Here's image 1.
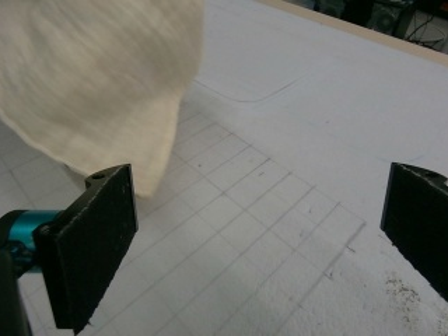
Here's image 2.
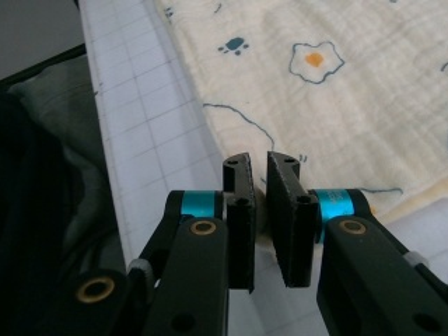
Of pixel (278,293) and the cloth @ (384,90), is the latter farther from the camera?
yes
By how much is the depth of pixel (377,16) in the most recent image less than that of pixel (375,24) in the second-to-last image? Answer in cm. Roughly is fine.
133 cm
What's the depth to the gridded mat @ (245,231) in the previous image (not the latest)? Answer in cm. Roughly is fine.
roughly 18 cm
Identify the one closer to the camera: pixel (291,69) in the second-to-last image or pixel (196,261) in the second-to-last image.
pixel (196,261) in the second-to-last image
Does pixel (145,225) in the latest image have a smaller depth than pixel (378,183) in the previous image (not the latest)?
yes
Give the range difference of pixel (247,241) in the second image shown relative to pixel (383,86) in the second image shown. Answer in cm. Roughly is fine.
roughly -7 cm
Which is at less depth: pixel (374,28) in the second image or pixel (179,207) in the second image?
pixel (179,207) in the second image
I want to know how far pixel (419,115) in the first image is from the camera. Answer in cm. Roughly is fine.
roughly 27 cm
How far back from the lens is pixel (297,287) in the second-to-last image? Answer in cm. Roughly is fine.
roughly 16 cm
